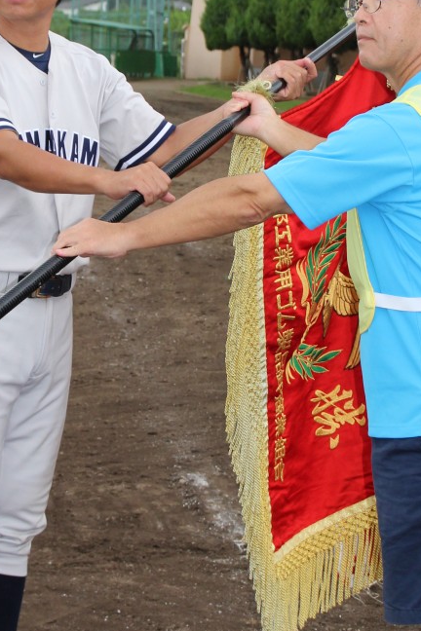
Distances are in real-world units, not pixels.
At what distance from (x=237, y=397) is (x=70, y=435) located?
249 centimetres

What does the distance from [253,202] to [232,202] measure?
52 mm

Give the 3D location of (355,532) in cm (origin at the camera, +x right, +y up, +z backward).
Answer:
(37, -56, -342)

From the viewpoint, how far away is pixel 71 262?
3.33 metres

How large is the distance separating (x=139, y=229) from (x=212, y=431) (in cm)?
348

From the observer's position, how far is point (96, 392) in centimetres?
686

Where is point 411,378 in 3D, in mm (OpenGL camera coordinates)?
(435, -134, -2822)

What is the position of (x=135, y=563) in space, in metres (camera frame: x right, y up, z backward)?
(-0.27, -0.89, -4.70)

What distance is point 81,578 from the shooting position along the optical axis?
455 centimetres

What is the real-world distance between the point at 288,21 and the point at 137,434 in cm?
3175

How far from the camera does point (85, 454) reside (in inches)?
231

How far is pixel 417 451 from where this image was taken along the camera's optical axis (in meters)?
2.84

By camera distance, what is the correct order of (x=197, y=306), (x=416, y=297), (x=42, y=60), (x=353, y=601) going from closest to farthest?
(x=416, y=297) → (x=42, y=60) → (x=353, y=601) → (x=197, y=306)

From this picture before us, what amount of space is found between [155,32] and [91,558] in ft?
159

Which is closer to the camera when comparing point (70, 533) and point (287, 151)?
point (287, 151)

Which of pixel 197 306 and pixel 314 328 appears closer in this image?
pixel 314 328

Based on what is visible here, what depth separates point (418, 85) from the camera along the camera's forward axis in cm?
283

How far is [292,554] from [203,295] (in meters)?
5.96

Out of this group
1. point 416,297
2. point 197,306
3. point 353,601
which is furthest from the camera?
point 197,306

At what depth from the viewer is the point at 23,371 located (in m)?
3.25

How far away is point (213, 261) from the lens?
34.9 feet

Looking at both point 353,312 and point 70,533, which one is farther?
point 70,533

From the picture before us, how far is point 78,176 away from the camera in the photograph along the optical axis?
3101 millimetres
